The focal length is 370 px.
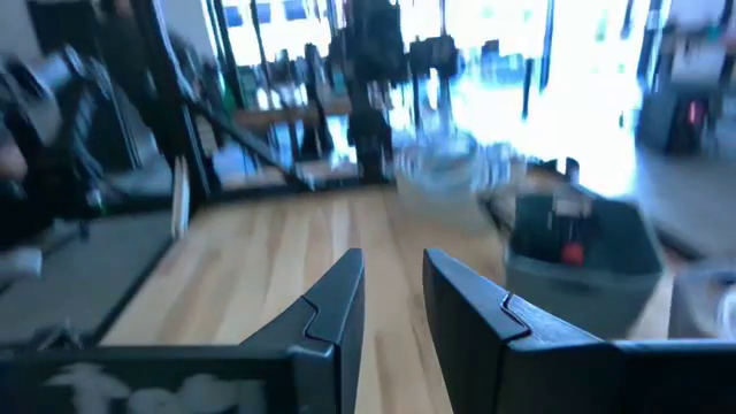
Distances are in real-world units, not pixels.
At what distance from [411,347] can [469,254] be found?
0.635 feet

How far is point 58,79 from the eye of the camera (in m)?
0.706

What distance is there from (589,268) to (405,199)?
0.997 feet

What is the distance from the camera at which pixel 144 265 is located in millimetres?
585

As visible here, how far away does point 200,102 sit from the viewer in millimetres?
681

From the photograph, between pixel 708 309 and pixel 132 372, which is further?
pixel 708 309

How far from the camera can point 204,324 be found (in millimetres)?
447

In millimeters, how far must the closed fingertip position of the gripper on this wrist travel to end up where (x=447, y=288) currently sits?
23

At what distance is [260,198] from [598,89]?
4.047 meters

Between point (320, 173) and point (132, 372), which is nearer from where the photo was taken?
point (132, 372)

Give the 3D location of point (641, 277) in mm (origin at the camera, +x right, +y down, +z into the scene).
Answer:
(277, 74, 373)

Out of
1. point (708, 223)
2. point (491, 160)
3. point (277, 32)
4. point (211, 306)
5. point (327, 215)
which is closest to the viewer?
point (211, 306)

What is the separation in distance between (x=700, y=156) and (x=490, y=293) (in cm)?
397.8

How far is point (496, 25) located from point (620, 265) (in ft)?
12.817

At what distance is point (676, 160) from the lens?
9.834 feet

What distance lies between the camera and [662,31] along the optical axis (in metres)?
3.158

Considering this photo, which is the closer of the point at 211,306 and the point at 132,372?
the point at 132,372

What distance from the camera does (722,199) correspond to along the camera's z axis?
7.787 ft

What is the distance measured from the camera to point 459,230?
0.599 metres

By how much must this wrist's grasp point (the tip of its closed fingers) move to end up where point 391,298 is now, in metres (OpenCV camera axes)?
(0.020, 0.098, 0.354)

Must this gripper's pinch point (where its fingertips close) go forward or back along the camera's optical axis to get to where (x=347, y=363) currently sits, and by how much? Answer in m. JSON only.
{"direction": "back", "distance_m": 0.040}

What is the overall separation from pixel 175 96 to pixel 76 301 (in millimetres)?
365

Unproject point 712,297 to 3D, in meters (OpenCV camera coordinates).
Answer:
(0.307, 0.082, 0.328)

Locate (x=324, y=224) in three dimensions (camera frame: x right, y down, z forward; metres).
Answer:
(-0.073, 0.036, 0.656)

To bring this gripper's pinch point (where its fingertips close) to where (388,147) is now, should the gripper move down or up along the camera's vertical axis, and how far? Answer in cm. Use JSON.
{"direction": "up", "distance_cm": 13.3}

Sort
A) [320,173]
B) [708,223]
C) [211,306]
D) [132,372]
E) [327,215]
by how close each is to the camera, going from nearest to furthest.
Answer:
[132,372], [211,306], [327,215], [320,173], [708,223]

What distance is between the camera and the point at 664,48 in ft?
10.407
